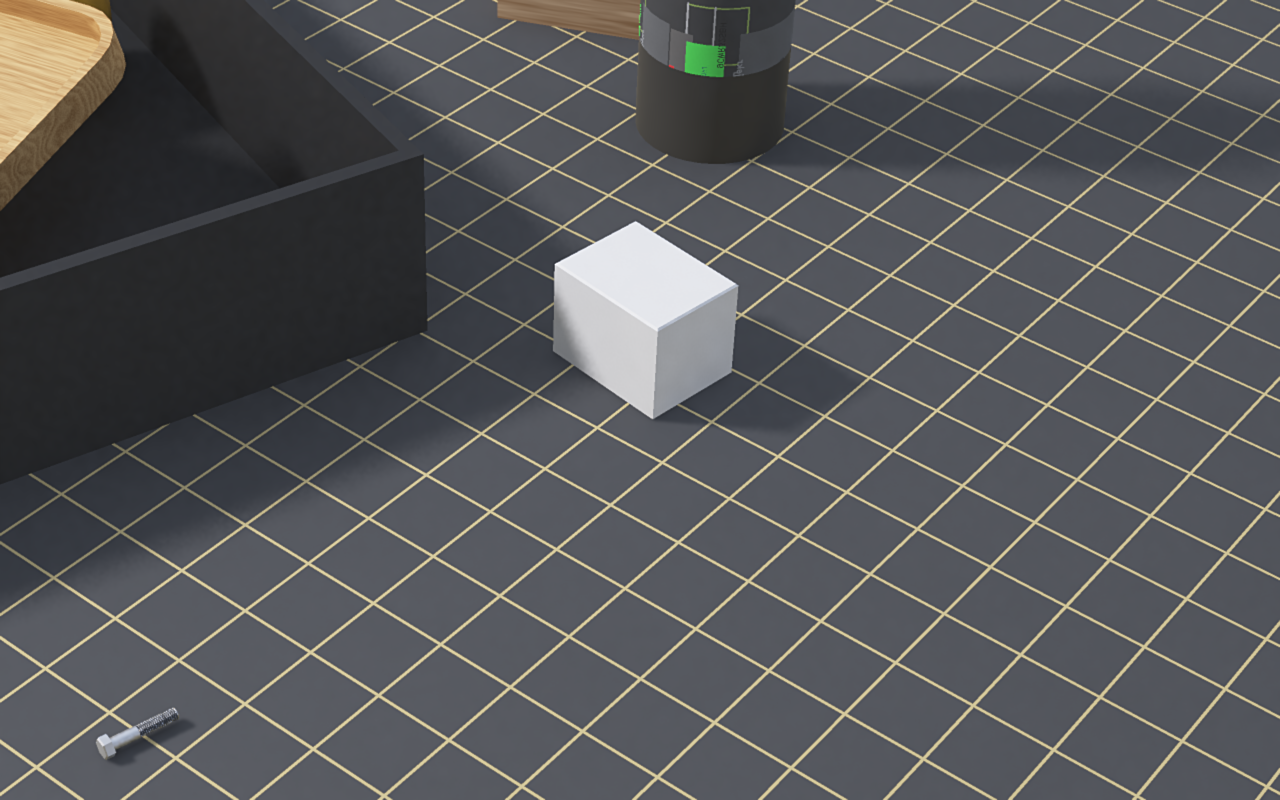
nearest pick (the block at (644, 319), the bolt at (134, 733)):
bolt
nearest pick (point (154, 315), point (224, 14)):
point (154, 315)
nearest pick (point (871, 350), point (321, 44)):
point (871, 350)
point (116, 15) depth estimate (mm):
1004
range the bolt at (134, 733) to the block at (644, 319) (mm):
219
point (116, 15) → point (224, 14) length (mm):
124
